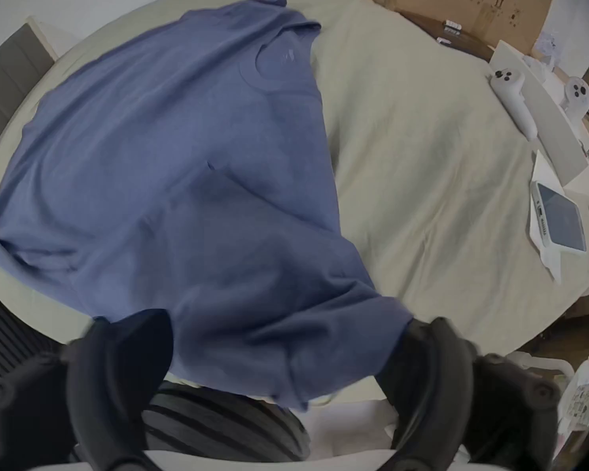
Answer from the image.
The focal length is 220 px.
Quick one: depth of point <225, 150>? Report lengths in millimetres.
Answer: 161
Quick one: depth of point <424, 282>? Report lengths in millimetres.
Answer: 130
Quick one: depth of point <156, 98>? Report lengths in millimetres.
Answer: 183
Quick one: depth of point <173, 86>? Report lengths in millimetres.
Answer: 189
Quick one: depth of point <419, 276>? Report lengths in millimetres.
Answer: 131
Quick one: depth of point <347, 71>? Report lengths in millimetres.
Answer: 191
